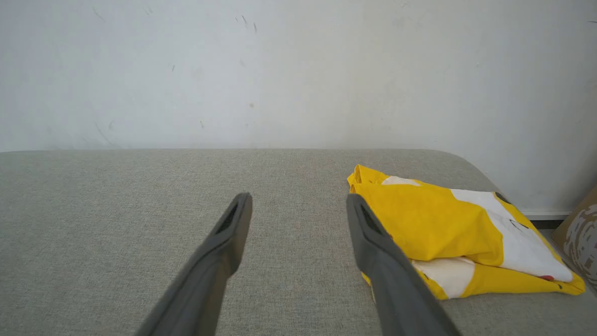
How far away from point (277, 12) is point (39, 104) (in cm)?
60.3

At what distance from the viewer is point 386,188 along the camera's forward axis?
1.039ft

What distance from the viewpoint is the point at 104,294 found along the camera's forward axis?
0.765ft

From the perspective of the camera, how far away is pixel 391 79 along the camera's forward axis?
0.503 metres

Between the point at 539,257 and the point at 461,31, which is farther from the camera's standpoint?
the point at 461,31

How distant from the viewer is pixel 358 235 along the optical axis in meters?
0.087

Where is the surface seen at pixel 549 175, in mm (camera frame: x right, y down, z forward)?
(668, 19, 631)

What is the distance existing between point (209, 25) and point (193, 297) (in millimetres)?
512

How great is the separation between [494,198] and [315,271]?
0.858 feet

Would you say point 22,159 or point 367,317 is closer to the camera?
point 367,317

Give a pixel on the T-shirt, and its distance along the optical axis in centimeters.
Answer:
(432,225), 27.0 centimeters

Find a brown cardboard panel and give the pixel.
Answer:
[595,250]

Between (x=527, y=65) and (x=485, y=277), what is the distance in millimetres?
479

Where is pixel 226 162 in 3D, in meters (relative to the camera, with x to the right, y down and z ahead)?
(-0.123, -0.009, 0.421)

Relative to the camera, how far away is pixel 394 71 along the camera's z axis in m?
0.493

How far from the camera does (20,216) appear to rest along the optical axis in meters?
0.319

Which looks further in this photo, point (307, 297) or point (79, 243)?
point (79, 243)

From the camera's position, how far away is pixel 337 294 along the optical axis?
235mm

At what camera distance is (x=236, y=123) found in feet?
1.884
